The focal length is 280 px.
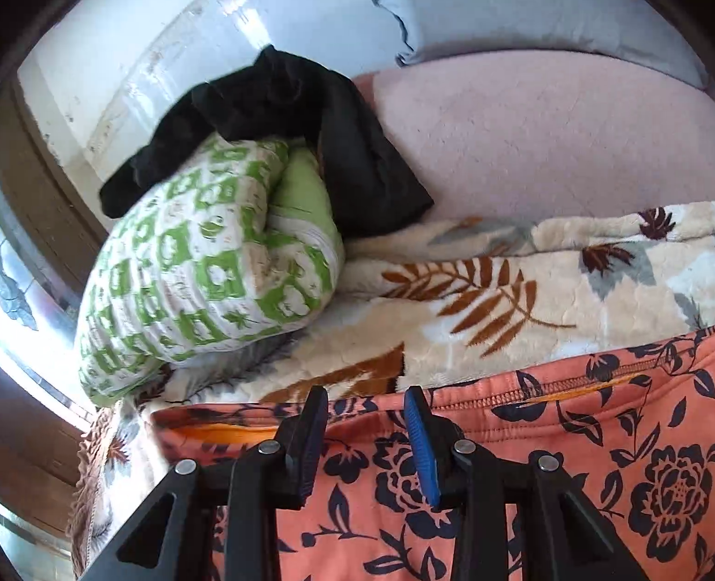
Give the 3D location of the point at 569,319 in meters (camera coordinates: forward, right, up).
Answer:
(0.176, 0.166, -0.019)

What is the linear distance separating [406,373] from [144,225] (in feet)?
0.996

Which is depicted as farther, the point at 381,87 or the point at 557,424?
the point at 381,87

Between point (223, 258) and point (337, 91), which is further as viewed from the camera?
point (337, 91)

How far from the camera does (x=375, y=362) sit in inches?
8.89

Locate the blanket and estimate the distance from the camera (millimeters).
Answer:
(519, 306), 205 millimeters

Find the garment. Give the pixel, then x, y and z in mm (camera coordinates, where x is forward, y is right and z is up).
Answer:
(414, 519), at (120, 33, -129)

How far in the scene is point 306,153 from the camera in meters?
0.329

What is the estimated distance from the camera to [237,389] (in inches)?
10.08

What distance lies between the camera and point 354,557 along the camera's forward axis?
0.370 feet

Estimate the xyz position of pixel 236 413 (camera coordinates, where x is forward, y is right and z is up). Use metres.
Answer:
(0.169, -0.085, -0.083)

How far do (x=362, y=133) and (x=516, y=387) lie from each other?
261 millimetres

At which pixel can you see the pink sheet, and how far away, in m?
(565,145), 0.194 m

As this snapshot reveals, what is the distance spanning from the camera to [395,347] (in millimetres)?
230

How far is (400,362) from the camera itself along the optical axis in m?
0.217

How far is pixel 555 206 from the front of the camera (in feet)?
0.735

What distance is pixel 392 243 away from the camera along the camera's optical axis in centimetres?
28.1

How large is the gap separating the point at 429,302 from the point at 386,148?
0.156 metres

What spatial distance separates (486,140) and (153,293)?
0.348 metres
